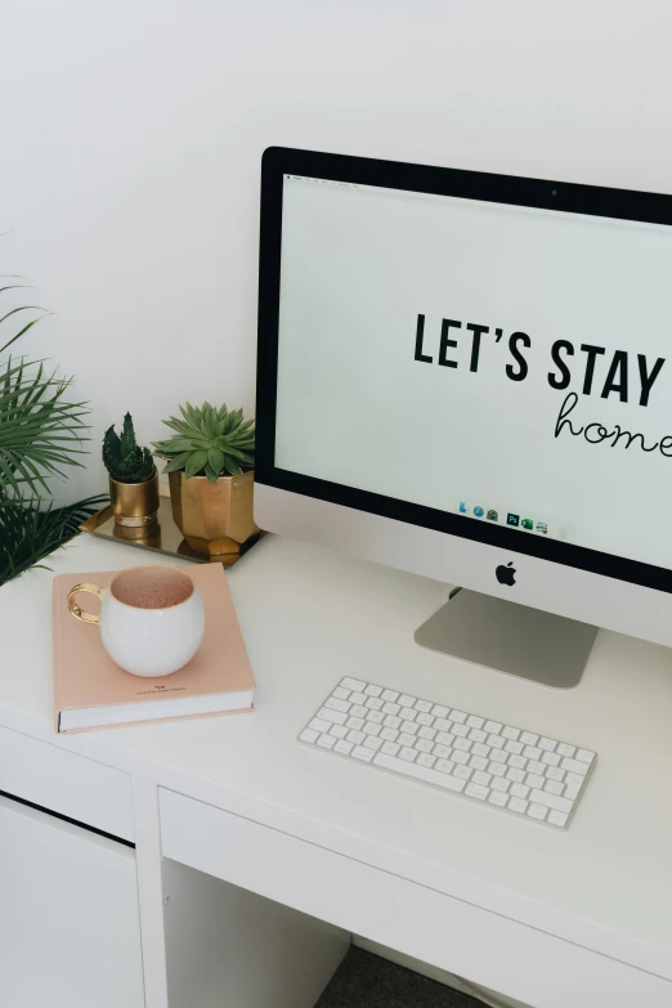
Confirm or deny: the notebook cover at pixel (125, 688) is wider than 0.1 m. yes
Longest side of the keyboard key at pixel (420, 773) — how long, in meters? 0.09
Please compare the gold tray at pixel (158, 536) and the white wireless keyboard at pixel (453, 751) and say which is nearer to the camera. white wireless keyboard
